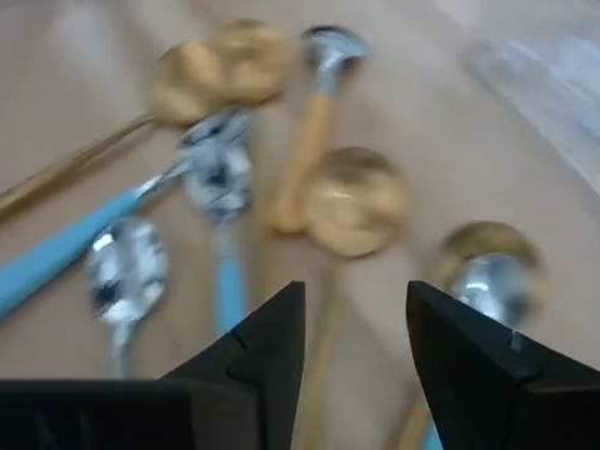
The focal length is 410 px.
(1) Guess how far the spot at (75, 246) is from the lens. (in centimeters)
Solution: About 16.9 centimeters.
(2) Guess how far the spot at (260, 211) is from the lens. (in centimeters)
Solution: About 19.5 centimeters.
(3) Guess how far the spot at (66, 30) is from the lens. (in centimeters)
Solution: About 25.0 centimeters.
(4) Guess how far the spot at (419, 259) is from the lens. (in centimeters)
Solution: About 19.5 centimeters.
